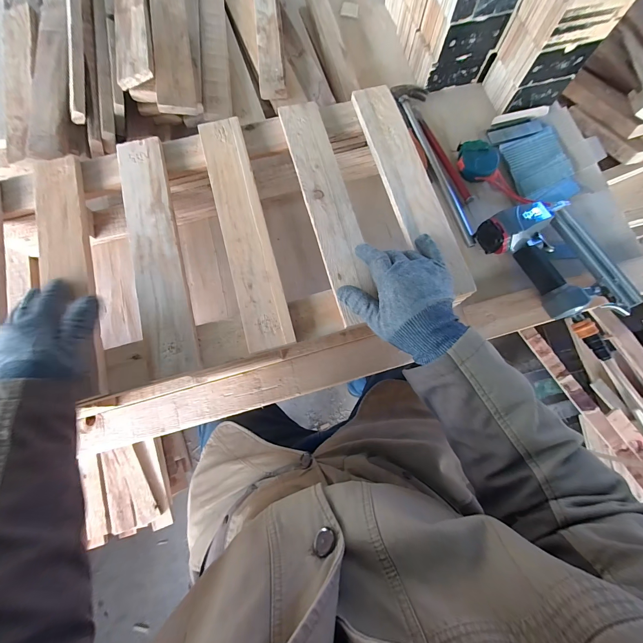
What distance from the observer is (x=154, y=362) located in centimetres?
36.3

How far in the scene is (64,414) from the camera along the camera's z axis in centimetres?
30.9

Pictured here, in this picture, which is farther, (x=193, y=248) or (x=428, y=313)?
(x=193, y=248)

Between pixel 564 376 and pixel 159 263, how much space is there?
1.146m

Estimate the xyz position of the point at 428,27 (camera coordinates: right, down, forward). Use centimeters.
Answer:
(20.0, -55.0, 56.1)

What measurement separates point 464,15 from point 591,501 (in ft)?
2.345

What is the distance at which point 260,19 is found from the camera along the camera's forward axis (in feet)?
1.908

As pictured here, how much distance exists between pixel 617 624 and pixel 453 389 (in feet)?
0.611

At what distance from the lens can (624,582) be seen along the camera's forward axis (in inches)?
8.15

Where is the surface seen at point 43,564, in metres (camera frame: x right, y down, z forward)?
(-0.228, 0.199, 0.245)

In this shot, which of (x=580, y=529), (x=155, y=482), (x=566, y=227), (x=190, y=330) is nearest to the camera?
(x=580, y=529)

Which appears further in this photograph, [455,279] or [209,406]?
[209,406]

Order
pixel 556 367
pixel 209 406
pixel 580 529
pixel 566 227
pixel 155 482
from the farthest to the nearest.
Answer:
pixel 556 367, pixel 155 482, pixel 566 227, pixel 209 406, pixel 580 529

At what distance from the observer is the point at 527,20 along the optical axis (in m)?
0.498

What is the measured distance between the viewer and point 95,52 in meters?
0.536

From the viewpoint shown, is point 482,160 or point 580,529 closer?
point 580,529

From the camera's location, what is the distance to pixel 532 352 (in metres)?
0.983

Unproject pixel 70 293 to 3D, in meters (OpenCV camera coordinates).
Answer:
(-0.305, -0.034, 0.364)

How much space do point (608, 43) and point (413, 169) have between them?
1107mm

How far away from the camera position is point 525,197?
0.551 metres

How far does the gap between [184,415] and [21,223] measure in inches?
14.87

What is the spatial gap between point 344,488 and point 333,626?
10.0 cm

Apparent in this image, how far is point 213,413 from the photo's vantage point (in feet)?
1.496
